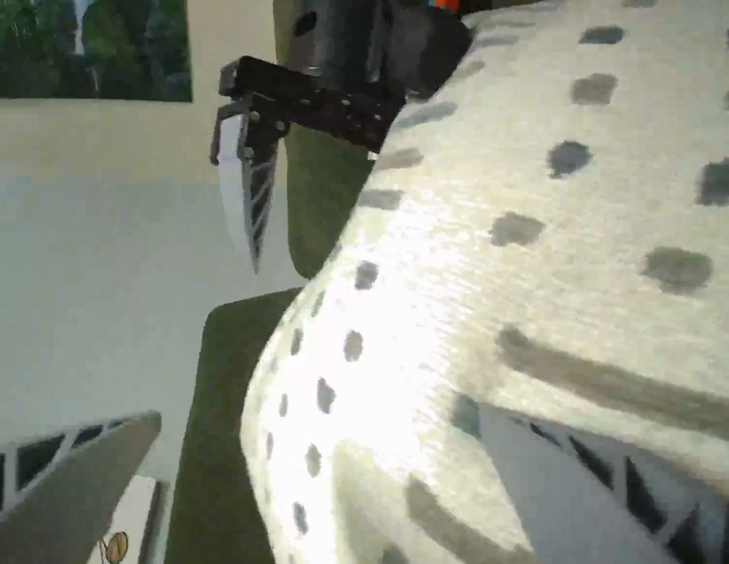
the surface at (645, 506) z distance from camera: 0.074 m
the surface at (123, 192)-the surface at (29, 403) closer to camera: the surface at (29, 403)
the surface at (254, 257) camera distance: 0.252 m
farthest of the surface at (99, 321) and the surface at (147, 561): the surface at (99, 321)
